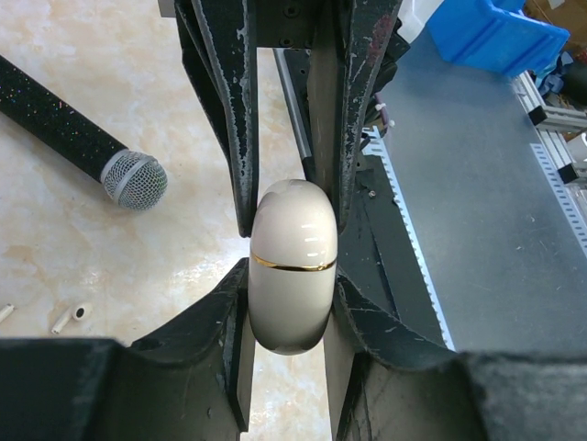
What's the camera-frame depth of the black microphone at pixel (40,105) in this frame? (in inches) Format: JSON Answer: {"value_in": 12.8}
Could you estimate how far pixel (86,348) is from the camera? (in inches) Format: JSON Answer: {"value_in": 1.3}
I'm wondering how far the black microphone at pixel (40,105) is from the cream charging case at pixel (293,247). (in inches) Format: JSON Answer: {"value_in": 13.0}
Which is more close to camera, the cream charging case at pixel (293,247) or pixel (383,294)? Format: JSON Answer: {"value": "cream charging case at pixel (293,247)"}
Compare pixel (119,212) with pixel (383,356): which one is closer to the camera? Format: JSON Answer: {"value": "pixel (383,356)"}
